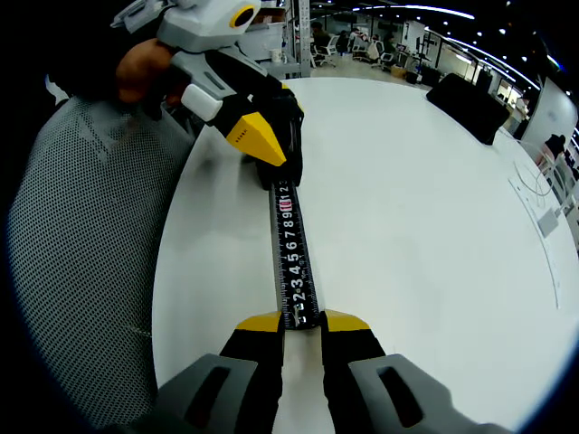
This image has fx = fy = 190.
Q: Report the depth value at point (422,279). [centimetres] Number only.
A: 13.0
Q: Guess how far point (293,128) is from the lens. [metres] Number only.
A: 0.148
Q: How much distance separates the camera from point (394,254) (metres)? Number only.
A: 0.145
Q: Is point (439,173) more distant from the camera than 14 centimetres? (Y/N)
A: Y
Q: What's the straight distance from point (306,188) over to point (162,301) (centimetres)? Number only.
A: 17.6
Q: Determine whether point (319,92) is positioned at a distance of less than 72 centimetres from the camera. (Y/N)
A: Y
